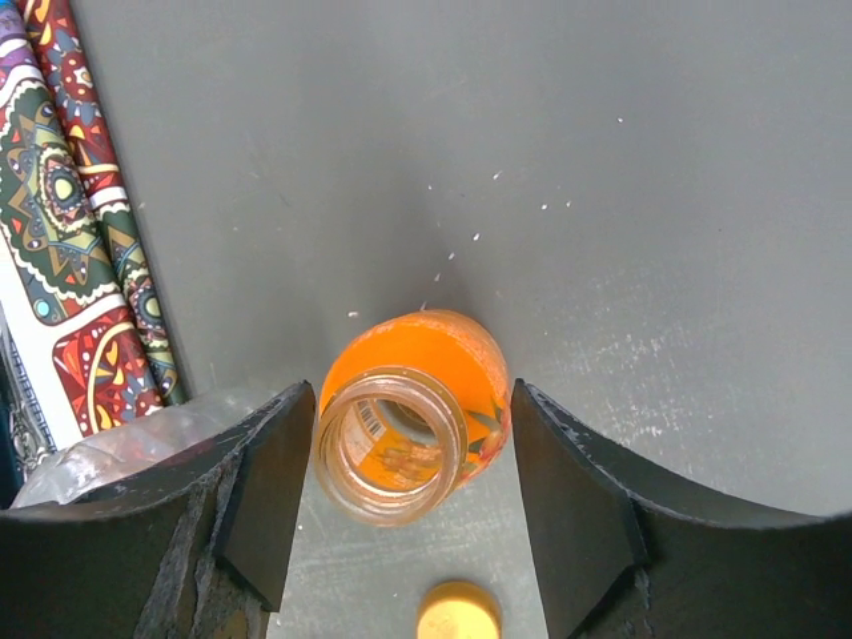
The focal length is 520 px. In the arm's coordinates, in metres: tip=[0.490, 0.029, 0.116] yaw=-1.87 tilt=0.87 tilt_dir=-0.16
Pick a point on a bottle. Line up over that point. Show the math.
Bottle: pixel (377, 416)
Spot straight below the gripper: (412, 394)
Gap right in the image: about -0.009 m
Gap up in the image: about -0.006 m
Image right, in the arm's axes = (cos(yaw), sin(yaw)) = (cos(-1.87), sin(-1.87)) = (-0.295, -0.956)
Image up, in the arm's axes = (-sin(yaw), cos(yaw)) = (0.956, -0.295)
Move = gap right * image right + gap up * image up = -0.009 * (-0.295, -0.956) + (-0.006) * (0.956, -0.295) = (-0.003, 0.010) m
New position = tip + move = (0.490, 0.029) + (-0.003, 0.010) = (0.487, 0.039) m
Distance to move = sqrt((-0.003)^2 + 0.010^2) = 0.010 m
Lined up before moving (within 0.02 m)? 0.010 < 0.02, so yes
